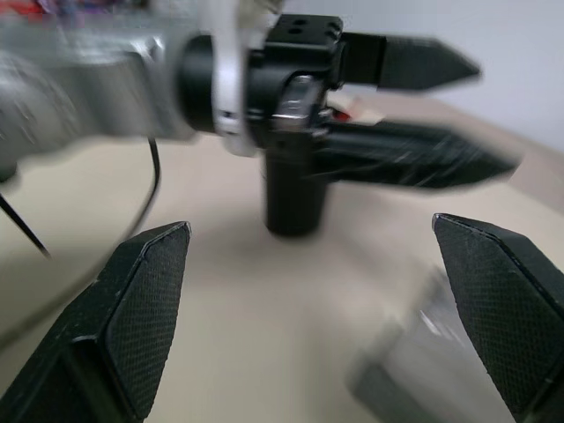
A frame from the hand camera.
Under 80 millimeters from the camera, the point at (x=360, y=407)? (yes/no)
No
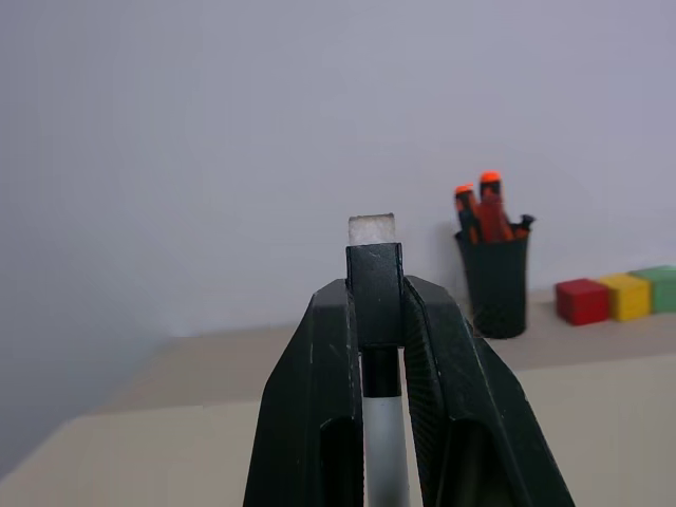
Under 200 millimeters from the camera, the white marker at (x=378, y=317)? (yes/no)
Yes
